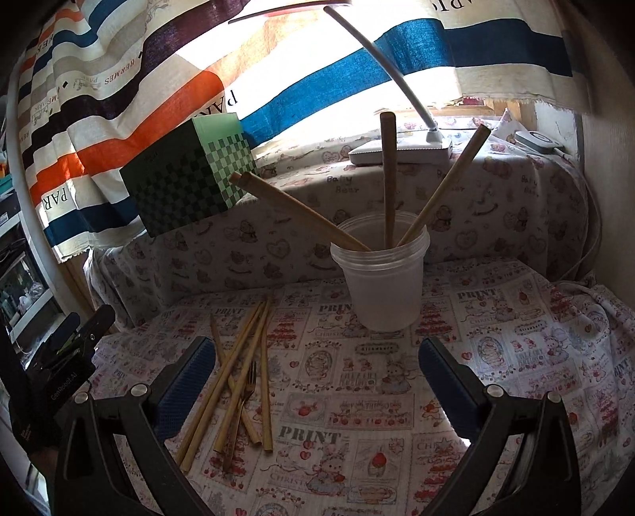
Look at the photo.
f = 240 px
the translucent plastic cup at pixel x=383, y=280 range from camera: 20.7 cm.
viewer distance to the green checkered box at pixel x=187, y=178: 27.1 cm.
depth at the point at x=262, y=469: 14.7 cm.
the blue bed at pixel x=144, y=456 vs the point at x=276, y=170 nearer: No blue bed visible.
the point at x=287, y=147 observed depth: 37.0 cm.
